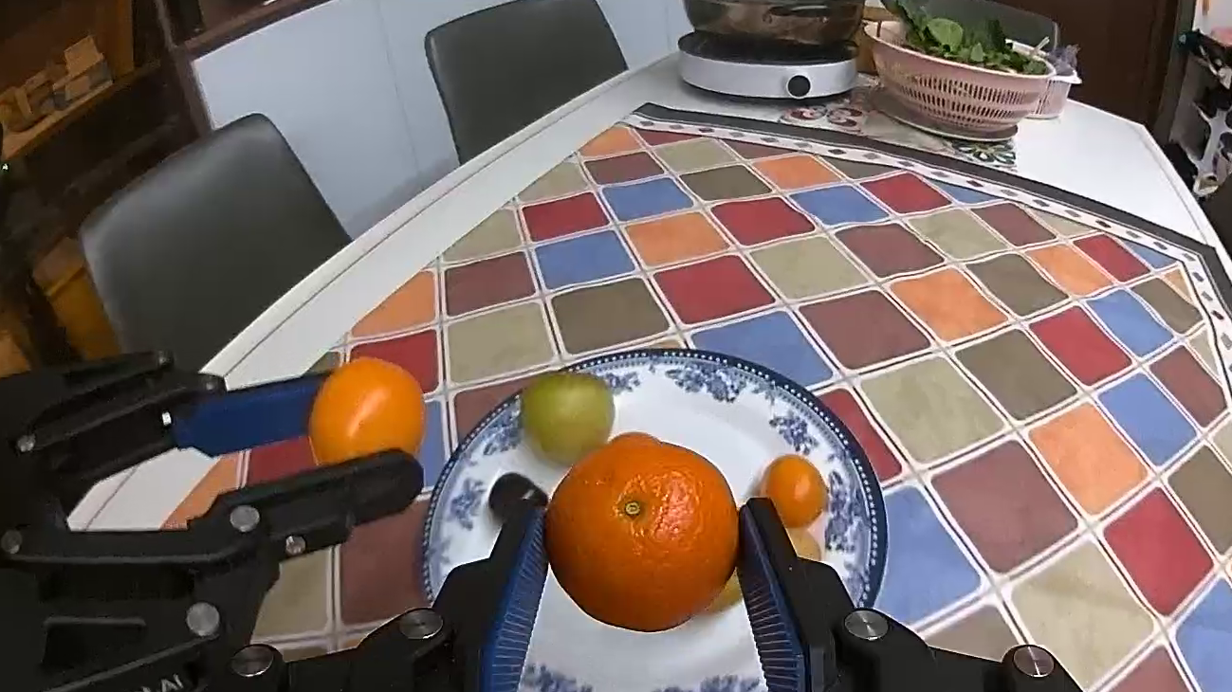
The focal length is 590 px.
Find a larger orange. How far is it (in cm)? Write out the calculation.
Pixel: (640, 515)
Edges: (546, 535), (737, 535)
Size in pixels = 737 − 546 = 191 px
Actual size ≈ 3.7 cm
Distance from the camera = focal length × actual size ÷ size in pixels = 590 × 3.7 ÷ 191 = 11.4 cm
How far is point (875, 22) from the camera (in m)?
0.62
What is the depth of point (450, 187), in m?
0.58
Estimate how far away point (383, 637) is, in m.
0.07
